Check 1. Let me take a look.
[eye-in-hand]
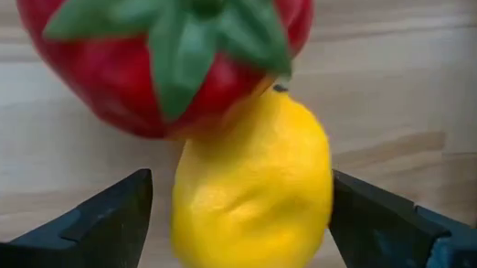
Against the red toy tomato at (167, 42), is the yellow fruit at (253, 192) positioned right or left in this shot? right
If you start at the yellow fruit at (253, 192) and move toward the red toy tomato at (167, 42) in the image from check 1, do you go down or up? up
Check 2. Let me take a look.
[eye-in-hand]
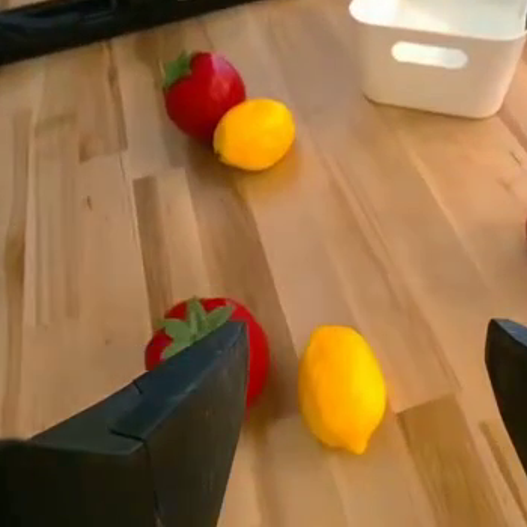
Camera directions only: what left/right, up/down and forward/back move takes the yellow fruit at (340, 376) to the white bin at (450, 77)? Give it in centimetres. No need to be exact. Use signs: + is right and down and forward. [9, -20, 13]
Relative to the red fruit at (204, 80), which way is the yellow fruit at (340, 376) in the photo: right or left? right
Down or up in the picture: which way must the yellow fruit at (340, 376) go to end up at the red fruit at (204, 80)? up
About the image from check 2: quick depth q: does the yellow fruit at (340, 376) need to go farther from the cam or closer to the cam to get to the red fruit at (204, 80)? farther
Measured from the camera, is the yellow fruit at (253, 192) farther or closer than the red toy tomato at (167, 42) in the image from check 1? farther
